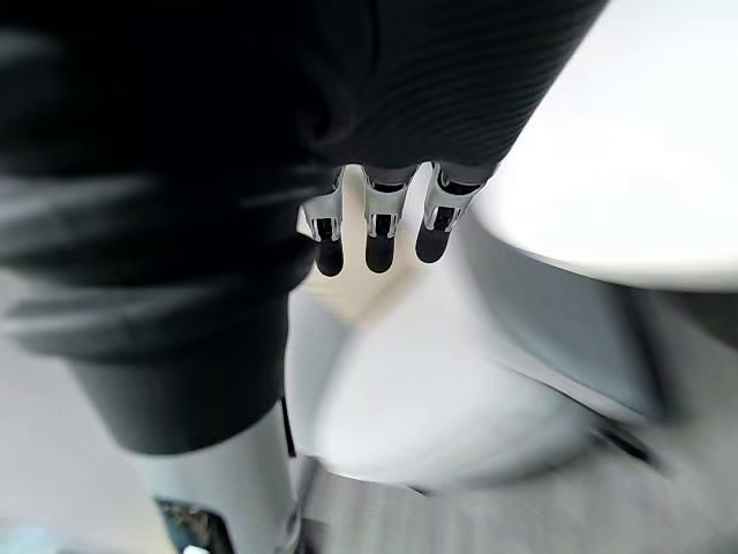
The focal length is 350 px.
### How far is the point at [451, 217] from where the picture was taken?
5.4 inches.

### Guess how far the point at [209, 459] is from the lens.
2.5 inches.

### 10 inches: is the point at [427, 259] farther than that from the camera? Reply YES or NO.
NO.

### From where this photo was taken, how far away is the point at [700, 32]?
7.3 inches.

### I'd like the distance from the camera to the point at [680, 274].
7.5 inches.

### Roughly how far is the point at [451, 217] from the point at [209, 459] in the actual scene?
4.5 inches.

